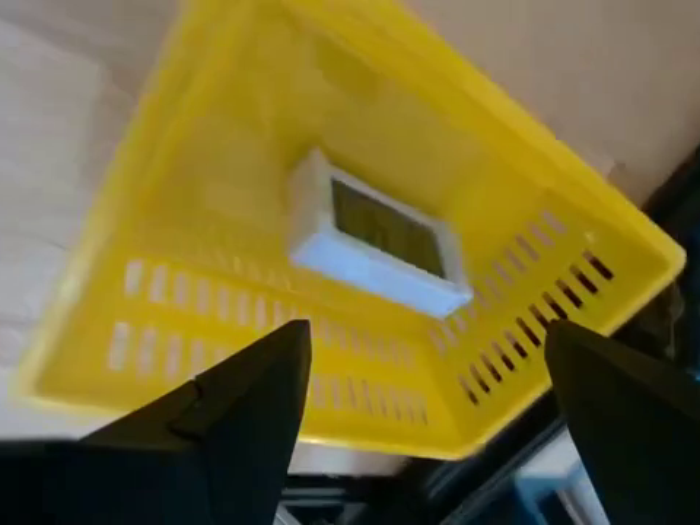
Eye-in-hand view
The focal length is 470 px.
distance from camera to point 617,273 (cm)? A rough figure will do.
15
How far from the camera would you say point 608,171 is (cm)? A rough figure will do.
19
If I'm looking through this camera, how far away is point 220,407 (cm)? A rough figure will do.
7
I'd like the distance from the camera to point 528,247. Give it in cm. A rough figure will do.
19
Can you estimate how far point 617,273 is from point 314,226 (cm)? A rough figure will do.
10
